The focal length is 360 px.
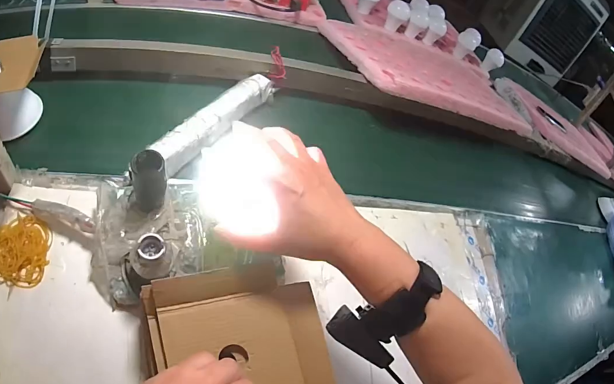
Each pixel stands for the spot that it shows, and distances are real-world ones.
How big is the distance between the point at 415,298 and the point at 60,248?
1.313ft

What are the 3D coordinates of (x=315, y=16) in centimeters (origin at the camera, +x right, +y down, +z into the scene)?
(4.1, -45.0, 84.6)

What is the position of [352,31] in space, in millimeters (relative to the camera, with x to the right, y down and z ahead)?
(125, -382, 792)

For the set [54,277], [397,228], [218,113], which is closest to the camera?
[54,277]

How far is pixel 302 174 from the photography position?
31.5 centimetres

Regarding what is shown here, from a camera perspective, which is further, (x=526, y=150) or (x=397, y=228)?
(x=526, y=150)

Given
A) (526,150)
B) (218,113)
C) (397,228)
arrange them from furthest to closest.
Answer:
(526,150)
(397,228)
(218,113)

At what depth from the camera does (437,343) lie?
0.890ft

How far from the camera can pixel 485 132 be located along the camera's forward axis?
799 mm

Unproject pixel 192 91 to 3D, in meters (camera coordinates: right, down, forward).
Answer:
(-0.196, -0.181, 0.587)

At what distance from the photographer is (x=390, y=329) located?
294 millimetres

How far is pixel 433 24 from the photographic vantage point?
95.8cm

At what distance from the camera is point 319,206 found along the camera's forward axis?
30.3 centimetres

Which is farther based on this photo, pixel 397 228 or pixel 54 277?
pixel 397 228

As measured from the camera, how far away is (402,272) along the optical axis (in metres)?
0.292

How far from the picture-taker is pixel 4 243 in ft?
1.033

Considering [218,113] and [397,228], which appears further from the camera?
[397,228]

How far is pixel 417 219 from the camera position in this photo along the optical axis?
0.601 meters

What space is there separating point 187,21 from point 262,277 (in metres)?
0.688

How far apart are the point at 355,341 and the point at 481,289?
39.1 centimetres

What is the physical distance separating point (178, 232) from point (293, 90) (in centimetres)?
37.4

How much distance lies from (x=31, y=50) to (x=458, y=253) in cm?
79.1

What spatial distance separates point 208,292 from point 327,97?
19.11 inches
